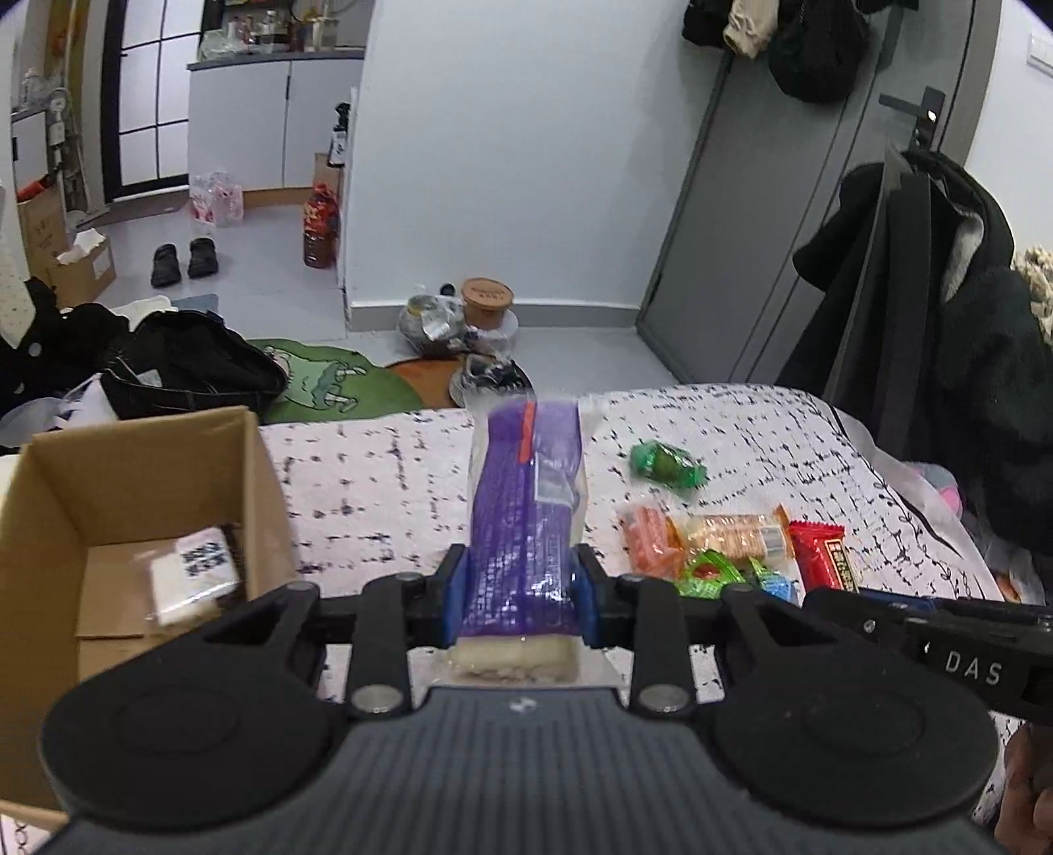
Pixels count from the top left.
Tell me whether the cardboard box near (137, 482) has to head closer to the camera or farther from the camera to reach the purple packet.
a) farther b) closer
b

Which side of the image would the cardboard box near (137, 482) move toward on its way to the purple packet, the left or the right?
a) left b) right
b

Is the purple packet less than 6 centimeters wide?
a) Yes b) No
a

